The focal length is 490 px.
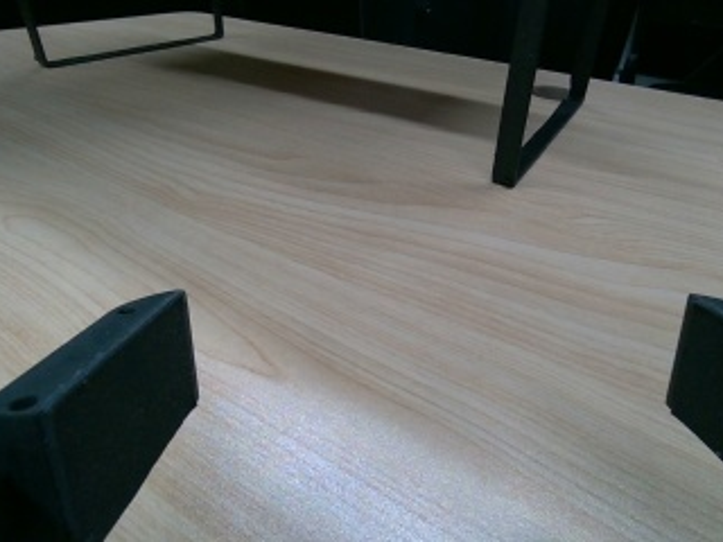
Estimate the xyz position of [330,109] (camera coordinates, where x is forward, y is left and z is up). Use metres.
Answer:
(0.463, 0.028, 0.152)

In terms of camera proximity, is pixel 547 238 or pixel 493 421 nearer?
pixel 493 421

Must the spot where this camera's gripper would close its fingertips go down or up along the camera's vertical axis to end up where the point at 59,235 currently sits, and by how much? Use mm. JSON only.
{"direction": "up", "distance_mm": 25}

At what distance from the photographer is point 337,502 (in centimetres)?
15.1

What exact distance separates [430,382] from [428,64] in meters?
0.547

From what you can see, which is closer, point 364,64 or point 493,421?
point 493,421

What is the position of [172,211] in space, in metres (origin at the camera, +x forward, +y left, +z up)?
(0.297, 0.111, 0.036)

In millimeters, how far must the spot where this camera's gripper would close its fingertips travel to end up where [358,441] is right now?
79

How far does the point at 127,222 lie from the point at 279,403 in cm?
16.5

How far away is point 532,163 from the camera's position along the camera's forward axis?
14.49 inches

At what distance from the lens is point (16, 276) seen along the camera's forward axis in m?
0.241

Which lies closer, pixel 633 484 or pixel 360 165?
pixel 633 484

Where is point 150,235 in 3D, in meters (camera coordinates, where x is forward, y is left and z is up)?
(0.274, 0.115, 0.019)

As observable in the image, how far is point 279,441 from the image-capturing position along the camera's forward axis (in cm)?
16.9

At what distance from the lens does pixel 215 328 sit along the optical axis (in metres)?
0.214

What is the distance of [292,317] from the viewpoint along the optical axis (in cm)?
22.1

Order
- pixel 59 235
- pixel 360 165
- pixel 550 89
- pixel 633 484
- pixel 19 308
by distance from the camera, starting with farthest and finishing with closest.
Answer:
pixel 550 89
pixel 360 165
pixel 59 235
pixel 19 308
pixel 633 484

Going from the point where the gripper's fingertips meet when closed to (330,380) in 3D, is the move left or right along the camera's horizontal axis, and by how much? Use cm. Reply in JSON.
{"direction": "left", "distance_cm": 2.6}

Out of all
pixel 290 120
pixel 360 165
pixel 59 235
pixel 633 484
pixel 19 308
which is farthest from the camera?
pixel 290 120

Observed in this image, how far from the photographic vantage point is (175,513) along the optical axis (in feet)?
0.484

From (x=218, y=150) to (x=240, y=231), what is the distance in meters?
0.126

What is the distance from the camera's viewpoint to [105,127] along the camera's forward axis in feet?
1.333

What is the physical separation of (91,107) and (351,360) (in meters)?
0.387

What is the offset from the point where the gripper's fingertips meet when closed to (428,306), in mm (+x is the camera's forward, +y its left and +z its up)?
(118, -17, -10)

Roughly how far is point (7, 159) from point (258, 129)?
6.96 inches

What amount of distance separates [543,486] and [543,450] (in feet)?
0.046

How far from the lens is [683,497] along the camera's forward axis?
6.02 inches
